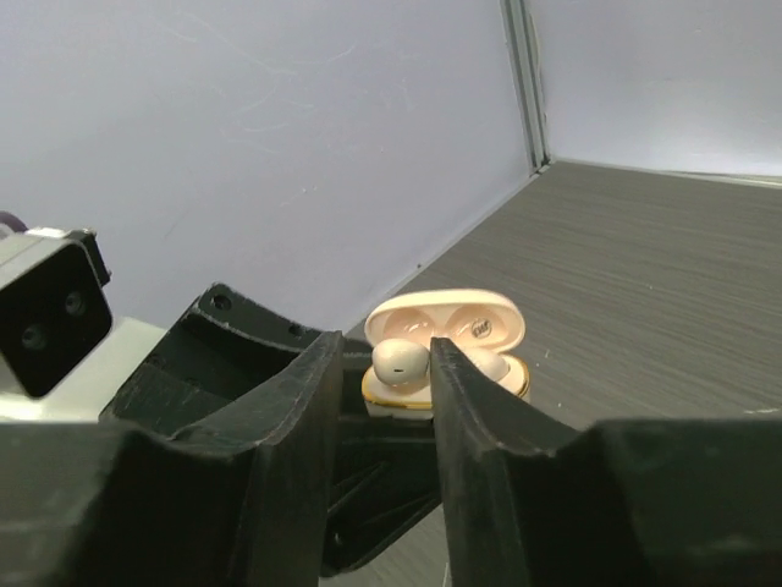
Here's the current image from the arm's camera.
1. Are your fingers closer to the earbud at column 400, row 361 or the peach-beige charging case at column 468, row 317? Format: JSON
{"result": "earbud"}
